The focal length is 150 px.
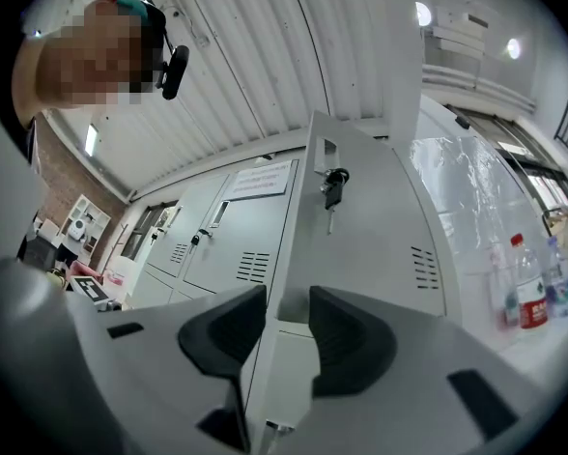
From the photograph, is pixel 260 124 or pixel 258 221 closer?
pixel 258 221

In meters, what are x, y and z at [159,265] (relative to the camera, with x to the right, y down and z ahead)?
(-0.427, 0.136, 0.412)

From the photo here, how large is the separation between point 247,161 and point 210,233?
1.37 metres

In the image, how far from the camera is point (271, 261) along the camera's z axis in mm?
288

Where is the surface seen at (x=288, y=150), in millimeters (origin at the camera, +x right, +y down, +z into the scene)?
(44, -799, 1390)

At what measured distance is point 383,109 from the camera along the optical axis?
2.995 ft

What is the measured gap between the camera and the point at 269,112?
1.21 metres

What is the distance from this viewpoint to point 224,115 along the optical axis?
4.159 ft

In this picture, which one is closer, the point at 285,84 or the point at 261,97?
the point at 285,84

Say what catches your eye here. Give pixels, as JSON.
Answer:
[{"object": "locker door", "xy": [379, 234]}]

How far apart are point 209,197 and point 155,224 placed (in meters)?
3.03

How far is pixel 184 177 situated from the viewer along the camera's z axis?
1.98m

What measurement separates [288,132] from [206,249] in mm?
1462

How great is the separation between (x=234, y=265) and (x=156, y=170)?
126.97 inches

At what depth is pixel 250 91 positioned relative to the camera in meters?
1.03

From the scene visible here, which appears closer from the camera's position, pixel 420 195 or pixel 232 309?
pixel 232 309

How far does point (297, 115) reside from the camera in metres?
1.19

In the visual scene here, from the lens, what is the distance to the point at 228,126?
137.8 cm
